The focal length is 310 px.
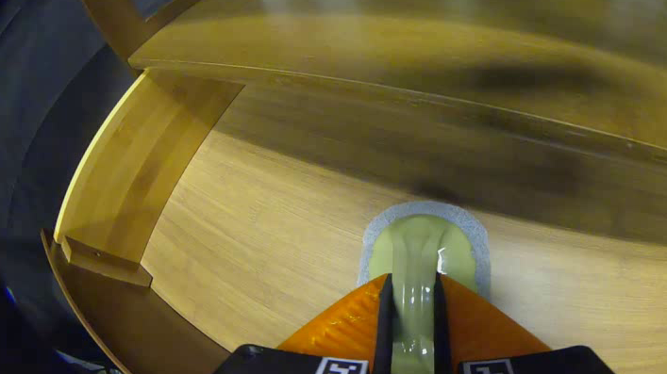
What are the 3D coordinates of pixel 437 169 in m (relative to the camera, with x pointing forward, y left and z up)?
(0.210, -0.073, 0.014)

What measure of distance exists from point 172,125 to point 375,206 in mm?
203

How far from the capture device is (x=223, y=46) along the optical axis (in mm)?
157

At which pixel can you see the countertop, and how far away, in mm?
[472, 24], 107 mm

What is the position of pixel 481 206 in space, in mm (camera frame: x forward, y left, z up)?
(185, -95, -17)

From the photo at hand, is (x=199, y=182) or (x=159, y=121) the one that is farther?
(x=199, y=182)

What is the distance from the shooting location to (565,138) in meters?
0.078

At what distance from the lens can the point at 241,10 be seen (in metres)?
0.179

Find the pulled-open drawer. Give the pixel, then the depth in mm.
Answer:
[263,230], 233 mm

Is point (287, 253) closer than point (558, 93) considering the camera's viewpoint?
No

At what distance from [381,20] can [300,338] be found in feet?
0.514

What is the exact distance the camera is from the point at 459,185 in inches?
7.81

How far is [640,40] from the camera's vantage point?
0.075 meters

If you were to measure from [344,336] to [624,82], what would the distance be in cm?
15.2

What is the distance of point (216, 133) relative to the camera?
0.299 m

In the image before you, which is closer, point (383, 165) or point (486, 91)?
point (486, 91)

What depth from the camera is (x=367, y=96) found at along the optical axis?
11.1 centimetres

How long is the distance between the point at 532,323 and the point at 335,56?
199 millimetres

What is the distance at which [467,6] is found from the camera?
0.115 meters
